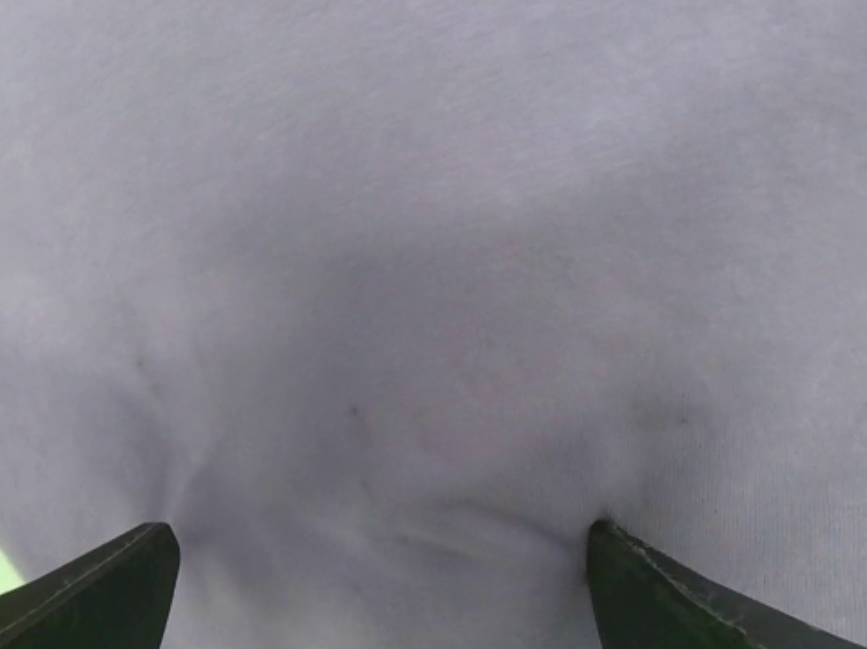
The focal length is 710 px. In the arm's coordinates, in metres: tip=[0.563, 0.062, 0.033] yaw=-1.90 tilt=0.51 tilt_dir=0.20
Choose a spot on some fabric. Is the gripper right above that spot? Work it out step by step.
Fabric: pixel (372, 283)
Spot straight below the gripper: (392, 511)
Error right in the picture ≈ -0.006 m
Error up in the picture ≈ 0.049 m
Picture right, in the arm's axes = (cos(yaw), sin(yaw)) = (cos(-1.90), sin(-1.90)) = (-0.323, -0.946)
Picture up, in the arm's axes = (-sin(yaw), cos(yaw)) = (0.946, -0.323)
Move = error right · picture right + error up · picture up = -0.006 · (-0.323, -0.946) + 0.049 · (0.946, -0.323) = (0.048, -0.010) m
Target = tip + move = (0.563, 0.062) + (0.048, -0.010) = (0.611, 0.052) m
Distance to move = √(0.048² + (-0.010)²) = 0.049 m
Lined up (within 0.02 m)? 0.049 ≥ 0.02, so no
